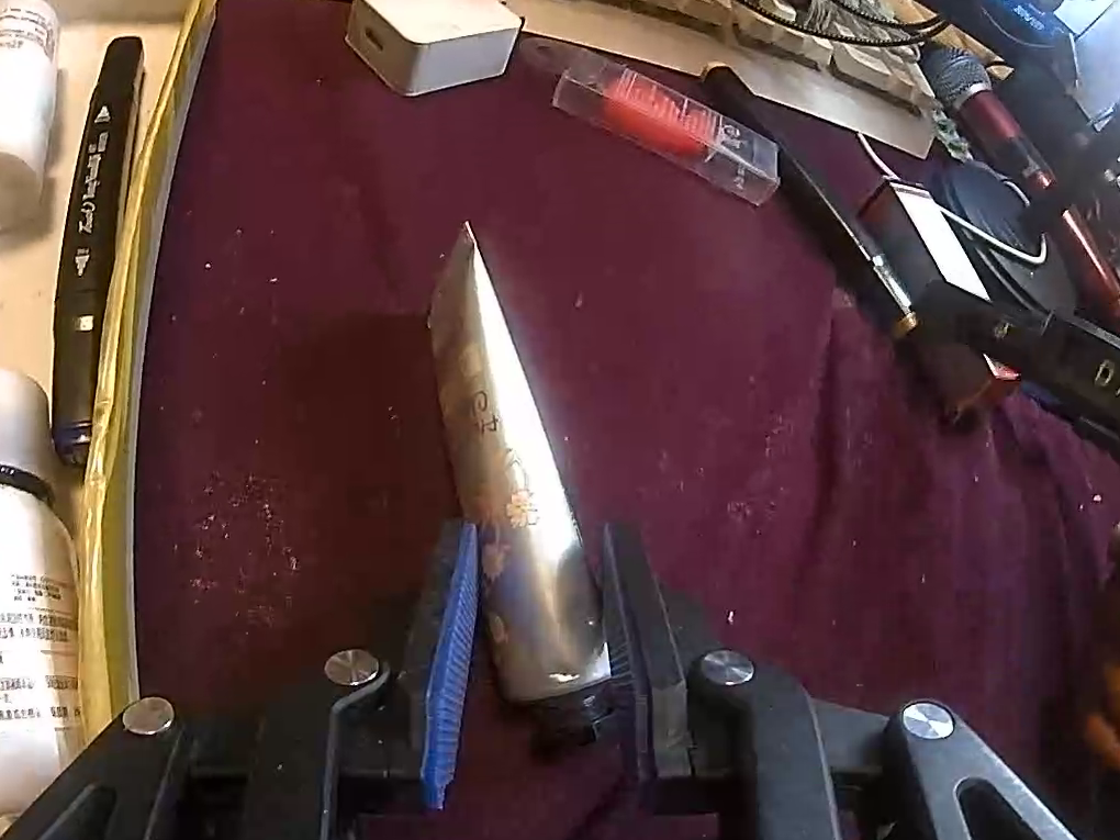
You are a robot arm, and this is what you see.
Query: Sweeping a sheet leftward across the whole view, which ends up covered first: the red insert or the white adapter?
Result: the red insert
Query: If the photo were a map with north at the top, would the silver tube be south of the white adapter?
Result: yes
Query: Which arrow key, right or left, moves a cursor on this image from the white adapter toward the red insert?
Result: right
